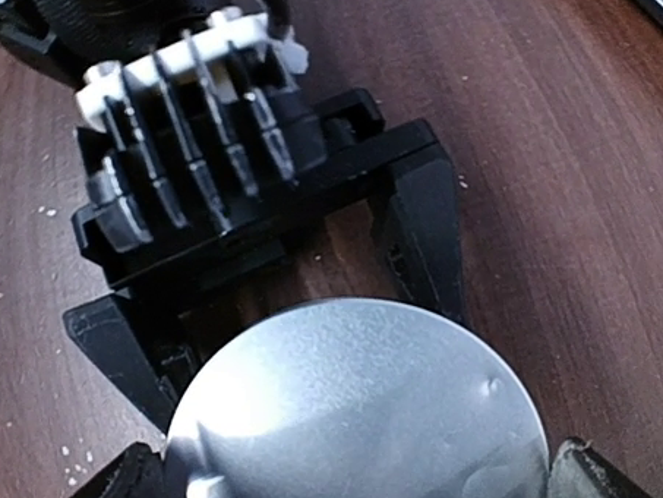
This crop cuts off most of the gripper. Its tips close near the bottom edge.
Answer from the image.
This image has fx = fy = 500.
> Say how the jaws should travel, in their own frame, to arrive at the lid at pixel x=356, y=447. Give it in centimeters.
left 0.0 centimeters, up 0.6 centimeters, forward 0.3 centimeters
